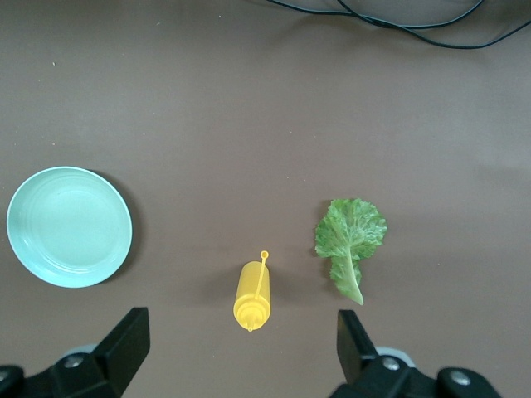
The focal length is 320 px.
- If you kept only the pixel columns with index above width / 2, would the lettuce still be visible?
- yes
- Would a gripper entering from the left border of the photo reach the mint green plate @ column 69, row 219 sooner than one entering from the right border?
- yes
